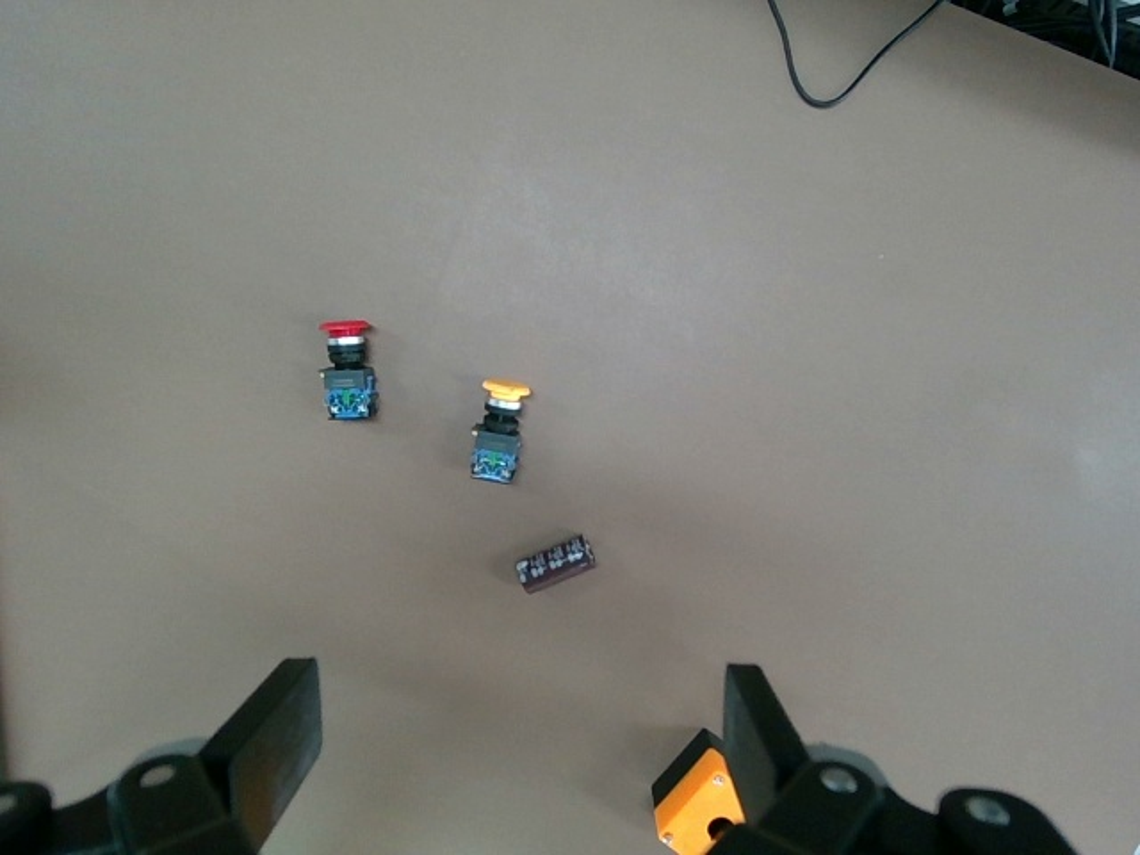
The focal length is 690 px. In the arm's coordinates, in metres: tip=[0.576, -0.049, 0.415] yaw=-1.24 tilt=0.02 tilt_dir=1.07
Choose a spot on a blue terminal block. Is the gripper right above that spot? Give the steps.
Blue terminal block: at (496, 449)
Where the gripper would land: (564, 451)
Gap right in the picture: about -0.055 m
Gap up in the picture: about 0.007 m
Picture right, in the arm's axes = (cos(yaw), sin(yaw)) = (cos(-1.24), sin(-1.24)) = (0.325, -0.946)
Picture up, in the arm's axes = (-sin(yaw), cos(yaw)) = (0.946, 0.325)
Move = gap right * picture right + gap up * picture up = -0.055 * (0.325, -0.946) + 0.007 * (0.946, 0.325) = (-0.011, 0.054) m
Target = tip + move = (0.576, -0.049) + (-0.011, 0.054) = (0.565, 0.005) m
Length of the move = sqrt((-0.011)^2 + 0.054^2) = 0.055 m
Lined up (within 0.02 m)? 0.055 >= 0.02, so no
